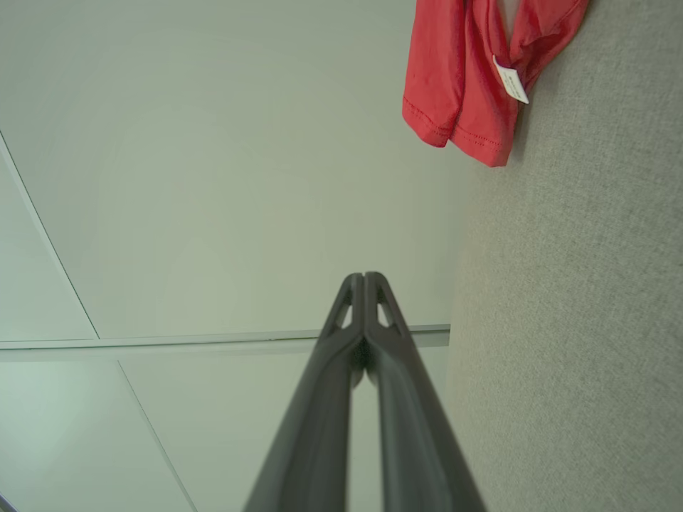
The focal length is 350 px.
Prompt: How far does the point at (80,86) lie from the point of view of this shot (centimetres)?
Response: 48.5 cm

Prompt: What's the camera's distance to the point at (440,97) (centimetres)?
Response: 24.8 cm

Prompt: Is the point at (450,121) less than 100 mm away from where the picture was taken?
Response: No

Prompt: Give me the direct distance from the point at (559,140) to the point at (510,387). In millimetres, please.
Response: 179 mm

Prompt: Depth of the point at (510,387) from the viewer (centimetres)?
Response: 25.8 cm

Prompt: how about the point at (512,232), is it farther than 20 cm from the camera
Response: Yes

